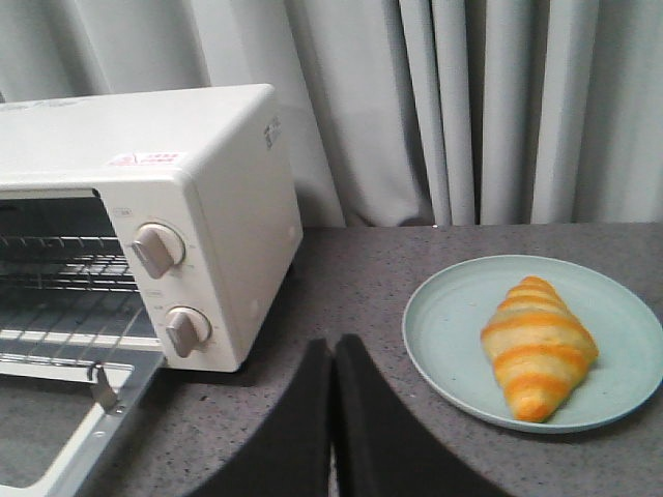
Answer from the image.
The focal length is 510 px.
Is the bread less than 10 centimetres in width? -> Yep
If the bread at (540, 347) had to go to where the plate at (448, 311) is, what would the move be in the camera's left/right, up/down and forward/back directions? Give it in centimeters. -> Left: 4.4 centimetres, up: 1.1 centimetres and forward: 10.2 centimetres
